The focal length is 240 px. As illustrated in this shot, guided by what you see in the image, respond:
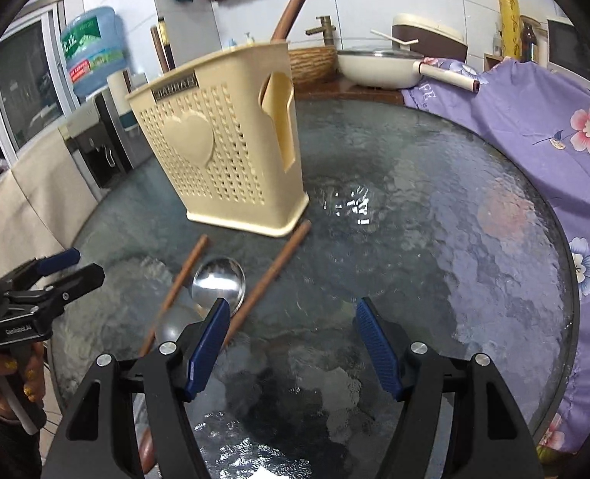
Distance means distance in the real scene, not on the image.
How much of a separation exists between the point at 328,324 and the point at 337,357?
2.4cm

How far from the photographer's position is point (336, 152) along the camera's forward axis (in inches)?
12.28

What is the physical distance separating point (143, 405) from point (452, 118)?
784mm

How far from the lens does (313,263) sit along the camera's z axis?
188 mm

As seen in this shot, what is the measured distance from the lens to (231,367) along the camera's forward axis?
136 mm

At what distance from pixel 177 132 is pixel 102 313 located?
0.643 feet

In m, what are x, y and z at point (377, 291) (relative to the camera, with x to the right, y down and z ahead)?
(0.060, 0.037, 0.161)

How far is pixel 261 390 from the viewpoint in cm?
12.4

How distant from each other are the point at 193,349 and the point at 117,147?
3.105ft

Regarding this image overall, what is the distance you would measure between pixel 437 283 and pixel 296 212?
13.9 centimetres

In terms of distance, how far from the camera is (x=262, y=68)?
4.61 inches

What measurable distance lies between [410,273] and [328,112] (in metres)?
0.414

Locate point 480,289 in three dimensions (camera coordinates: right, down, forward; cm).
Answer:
(14.6, 3.9, 14.1)

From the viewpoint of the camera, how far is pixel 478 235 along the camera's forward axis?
0.575 feet

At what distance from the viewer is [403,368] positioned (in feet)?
0.212

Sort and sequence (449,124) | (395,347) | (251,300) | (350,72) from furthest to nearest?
(350,72) > (449,124) > (251,300) > (395,347)

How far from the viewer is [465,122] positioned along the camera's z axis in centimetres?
45.3

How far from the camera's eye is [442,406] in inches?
3.74

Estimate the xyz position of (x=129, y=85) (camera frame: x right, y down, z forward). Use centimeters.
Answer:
(-57.2, -53.5, 53.6)

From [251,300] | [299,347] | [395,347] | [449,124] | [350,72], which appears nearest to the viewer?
[395,347]

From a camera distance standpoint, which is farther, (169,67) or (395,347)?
(169,67)

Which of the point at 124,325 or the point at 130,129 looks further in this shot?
the point at 130,129
